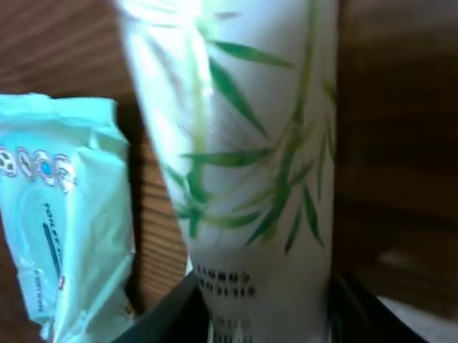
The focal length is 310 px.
How does the arm need to move the fingertips, in the gripper frame, to reach the teal pouch @ [56, 139], in cm? left: 8.0 cm; up: 3.4 cm; forward: 3.6 cm
